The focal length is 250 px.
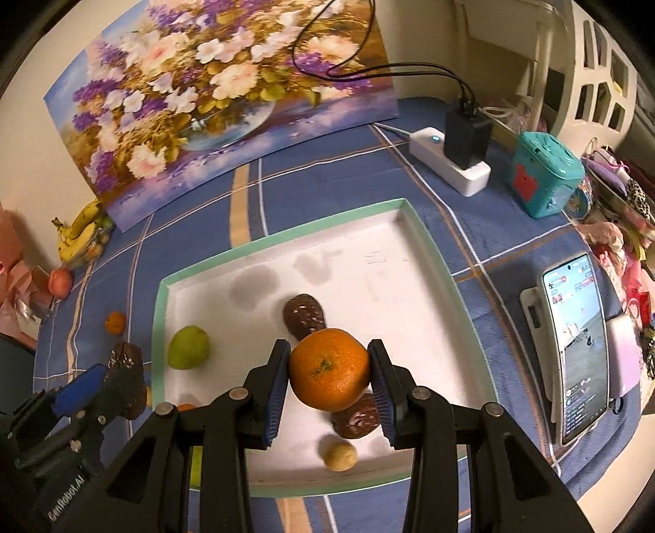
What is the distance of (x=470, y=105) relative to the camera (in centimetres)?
17.8

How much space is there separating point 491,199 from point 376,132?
0.692ft

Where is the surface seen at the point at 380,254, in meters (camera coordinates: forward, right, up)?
(0.240, 0.053, 0.026)

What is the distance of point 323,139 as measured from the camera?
36.4cm

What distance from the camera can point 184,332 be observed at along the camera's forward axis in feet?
0.676

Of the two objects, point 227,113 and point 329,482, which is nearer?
point 329,482

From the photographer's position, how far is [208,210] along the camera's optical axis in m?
0.334

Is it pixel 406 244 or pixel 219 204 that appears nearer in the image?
pixel 406 244

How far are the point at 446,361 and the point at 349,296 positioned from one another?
103mm

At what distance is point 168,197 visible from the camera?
1.246 feet

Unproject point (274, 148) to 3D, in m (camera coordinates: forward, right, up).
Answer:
(0.368, -0.086, 0.219)

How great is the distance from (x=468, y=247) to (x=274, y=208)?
0.227m

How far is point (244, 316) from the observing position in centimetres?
24.0

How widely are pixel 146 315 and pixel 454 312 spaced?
36.0 cm

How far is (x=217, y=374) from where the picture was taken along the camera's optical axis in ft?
0.711

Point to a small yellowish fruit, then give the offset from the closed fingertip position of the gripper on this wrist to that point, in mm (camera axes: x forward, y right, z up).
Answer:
(339,452), offset (22, 8, -87)

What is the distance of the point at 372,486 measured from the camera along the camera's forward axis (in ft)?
0.411

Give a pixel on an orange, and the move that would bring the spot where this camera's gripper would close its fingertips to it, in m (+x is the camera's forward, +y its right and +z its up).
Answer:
(330, 369), offset (-0.031, 0.000, 0.001)

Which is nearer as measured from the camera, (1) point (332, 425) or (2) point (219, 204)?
(1) point (332, 425)
